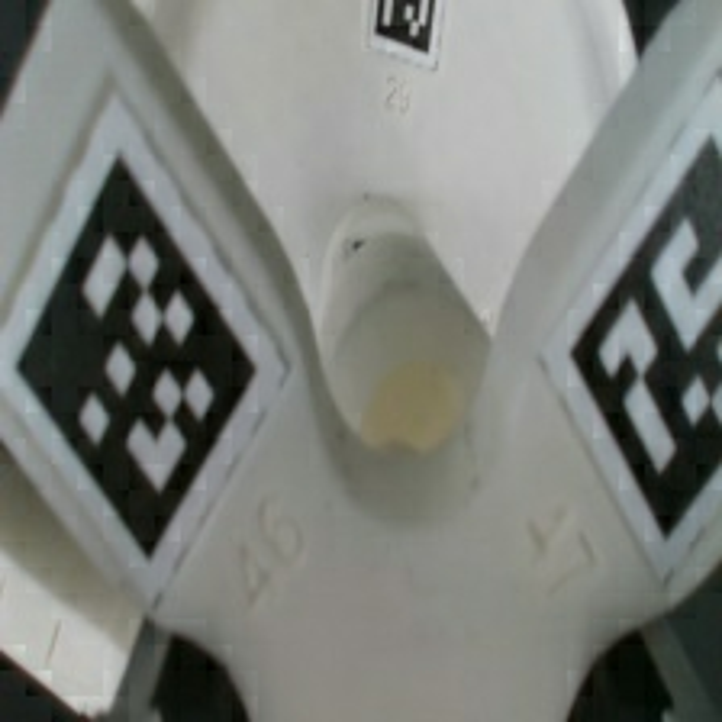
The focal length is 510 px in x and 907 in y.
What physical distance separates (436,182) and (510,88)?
3.2 cm

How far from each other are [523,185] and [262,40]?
100 millimetres

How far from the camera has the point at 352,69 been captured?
18.3 cm

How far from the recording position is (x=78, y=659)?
0.606 ft

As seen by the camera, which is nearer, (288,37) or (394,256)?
(394,256)

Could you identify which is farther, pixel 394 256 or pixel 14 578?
pixel 14 578

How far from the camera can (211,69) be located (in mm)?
179

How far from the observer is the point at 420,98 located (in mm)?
185

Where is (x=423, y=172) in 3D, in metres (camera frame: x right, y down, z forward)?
(0.021, -0.038, 0.189)

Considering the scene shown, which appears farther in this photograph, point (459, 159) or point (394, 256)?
point (459, 159)

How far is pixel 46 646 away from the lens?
0.184 meters

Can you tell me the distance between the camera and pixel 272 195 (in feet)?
0.615

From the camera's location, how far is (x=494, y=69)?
0.185 metres

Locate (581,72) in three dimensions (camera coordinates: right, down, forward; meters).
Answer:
(0.077, -0.057, 0.184)

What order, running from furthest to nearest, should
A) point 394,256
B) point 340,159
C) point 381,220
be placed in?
point 340,159
point 381,220
point 394,256

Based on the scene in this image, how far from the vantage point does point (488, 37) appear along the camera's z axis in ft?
0.600

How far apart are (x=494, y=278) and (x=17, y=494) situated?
0.614 ft

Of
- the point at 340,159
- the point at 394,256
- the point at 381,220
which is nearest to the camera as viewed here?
the point at 394,256

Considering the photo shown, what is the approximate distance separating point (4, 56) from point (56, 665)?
0.405ft

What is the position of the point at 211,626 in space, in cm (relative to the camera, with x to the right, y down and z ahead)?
(-2.0, 2.0, 6.7)

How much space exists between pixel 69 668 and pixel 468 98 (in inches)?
7.33

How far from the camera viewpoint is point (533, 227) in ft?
0.637

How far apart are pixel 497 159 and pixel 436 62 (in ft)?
0.100
